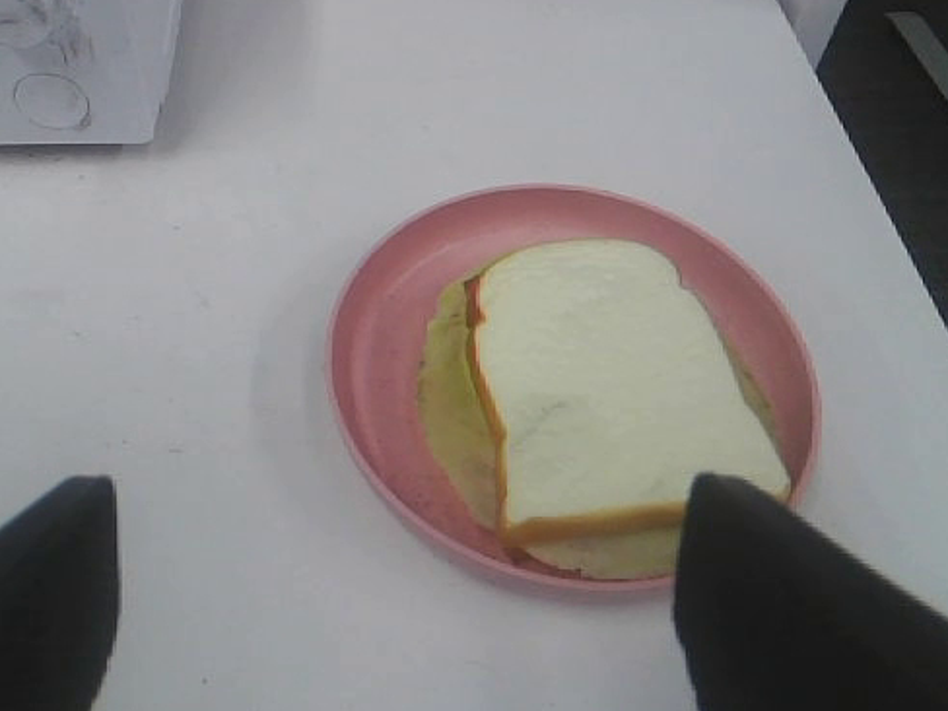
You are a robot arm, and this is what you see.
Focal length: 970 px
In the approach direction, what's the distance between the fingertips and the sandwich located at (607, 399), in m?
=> 0.236
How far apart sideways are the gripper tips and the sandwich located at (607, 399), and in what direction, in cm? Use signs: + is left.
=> -8.5
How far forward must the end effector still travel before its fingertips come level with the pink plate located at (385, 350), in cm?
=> 30.2
